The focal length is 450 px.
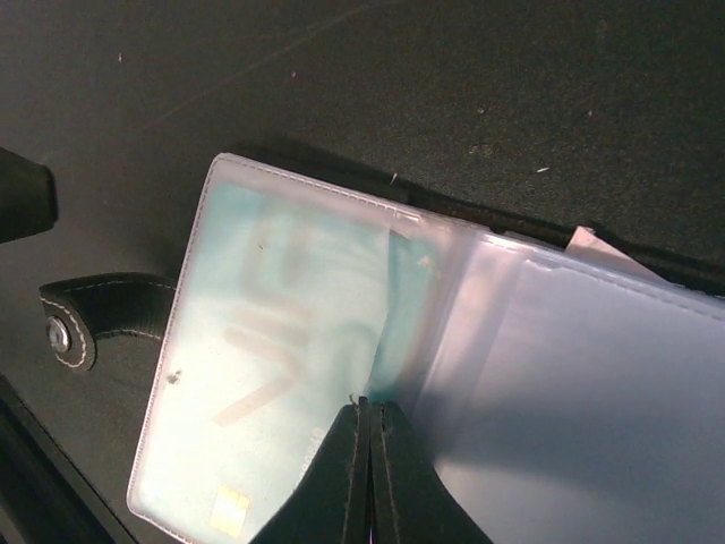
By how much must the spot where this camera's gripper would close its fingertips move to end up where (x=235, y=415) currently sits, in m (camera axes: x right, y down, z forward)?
(-0.032, 0.000, 0.009)

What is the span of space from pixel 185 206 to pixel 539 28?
4.01 inches

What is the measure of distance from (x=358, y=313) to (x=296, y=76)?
0.065m

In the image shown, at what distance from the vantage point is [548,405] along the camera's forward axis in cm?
7.4

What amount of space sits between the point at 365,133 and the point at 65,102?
0.132 meters

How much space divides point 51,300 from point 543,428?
11.2 cm

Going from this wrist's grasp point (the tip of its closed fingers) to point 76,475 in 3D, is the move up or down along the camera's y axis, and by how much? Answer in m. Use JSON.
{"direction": "down", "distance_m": 0.038}

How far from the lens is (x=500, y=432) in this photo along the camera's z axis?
0.078 m

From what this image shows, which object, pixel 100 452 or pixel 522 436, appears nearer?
pixel 522 436

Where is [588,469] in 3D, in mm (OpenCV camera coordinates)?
(38, 32, 72)

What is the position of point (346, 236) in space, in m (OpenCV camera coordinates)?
(-0.002, -0.008, 0.091)

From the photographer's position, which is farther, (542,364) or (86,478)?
(86,478)

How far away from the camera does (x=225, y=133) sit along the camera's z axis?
0.408ft

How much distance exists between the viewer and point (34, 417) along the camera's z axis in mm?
170

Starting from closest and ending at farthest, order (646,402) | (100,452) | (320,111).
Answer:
1. (646,402)
2. (320,111)
3. (100,452)

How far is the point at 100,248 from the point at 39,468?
0.090m

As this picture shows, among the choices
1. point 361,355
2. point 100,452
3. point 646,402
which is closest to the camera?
point 646,402

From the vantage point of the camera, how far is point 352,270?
0.090 metres

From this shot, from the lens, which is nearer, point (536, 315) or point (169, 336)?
point (536, 315)

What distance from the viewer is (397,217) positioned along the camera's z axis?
0.287 feet

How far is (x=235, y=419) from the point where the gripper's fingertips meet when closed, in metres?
0.033

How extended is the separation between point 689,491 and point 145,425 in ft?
0.397

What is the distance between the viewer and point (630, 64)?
7.8cm

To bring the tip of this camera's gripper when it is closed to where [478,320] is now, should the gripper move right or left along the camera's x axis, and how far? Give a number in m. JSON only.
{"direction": "right", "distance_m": 0.019}

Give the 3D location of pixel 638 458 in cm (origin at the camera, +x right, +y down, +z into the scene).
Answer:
(4.4, 2.9, 6.9)

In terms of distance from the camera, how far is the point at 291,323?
9.6cm

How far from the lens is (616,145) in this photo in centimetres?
7.8
